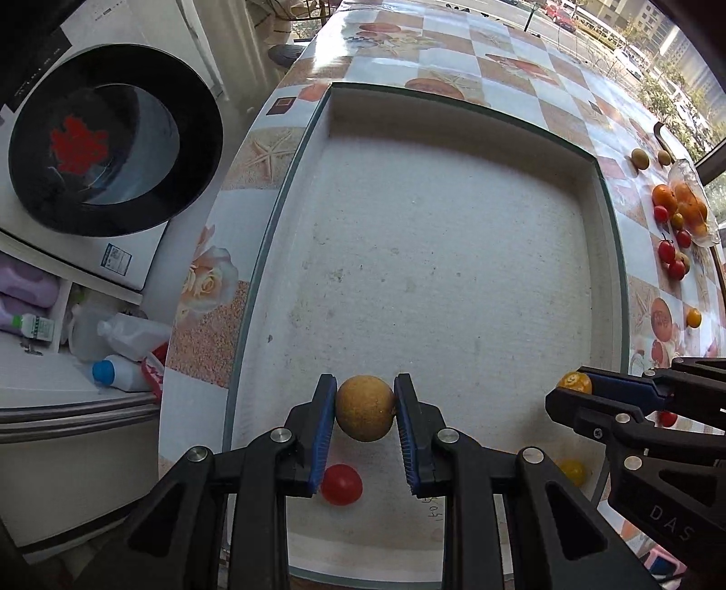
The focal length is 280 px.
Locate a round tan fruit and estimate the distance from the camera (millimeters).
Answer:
[364, 407], 105 millimeters

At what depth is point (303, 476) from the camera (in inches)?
2.60

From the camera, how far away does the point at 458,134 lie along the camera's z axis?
0.549ft

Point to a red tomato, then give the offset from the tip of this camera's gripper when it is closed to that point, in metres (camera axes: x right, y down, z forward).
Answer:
(341,484), offset (-0.011, 0.047, -0.018)

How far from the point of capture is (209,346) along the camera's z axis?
0.480 feet

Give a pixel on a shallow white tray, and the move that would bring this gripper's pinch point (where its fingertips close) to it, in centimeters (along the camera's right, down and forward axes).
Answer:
(454, 272), offset (5.0, -5.5, 2.0)

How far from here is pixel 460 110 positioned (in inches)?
5.85

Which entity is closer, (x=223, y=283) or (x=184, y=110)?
(x=223, y=283)

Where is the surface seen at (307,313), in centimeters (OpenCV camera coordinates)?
(-3.1, 0.2, 14.7)

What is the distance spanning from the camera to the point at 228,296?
15.2 centimetres

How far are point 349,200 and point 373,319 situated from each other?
74 millimetres

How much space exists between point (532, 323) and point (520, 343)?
0.015 meters

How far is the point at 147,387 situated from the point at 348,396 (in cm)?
69.5

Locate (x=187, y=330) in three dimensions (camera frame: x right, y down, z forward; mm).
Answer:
(-111, 13, 149)

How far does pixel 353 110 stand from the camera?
16.4 cm

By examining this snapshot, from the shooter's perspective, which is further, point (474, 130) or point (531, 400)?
point (474, 130)

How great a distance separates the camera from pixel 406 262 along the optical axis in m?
0.152

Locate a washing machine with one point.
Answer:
(114, 141)

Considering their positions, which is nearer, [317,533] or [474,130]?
[317,533]

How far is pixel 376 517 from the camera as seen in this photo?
0.124 meters

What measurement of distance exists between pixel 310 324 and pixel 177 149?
49.9 cm
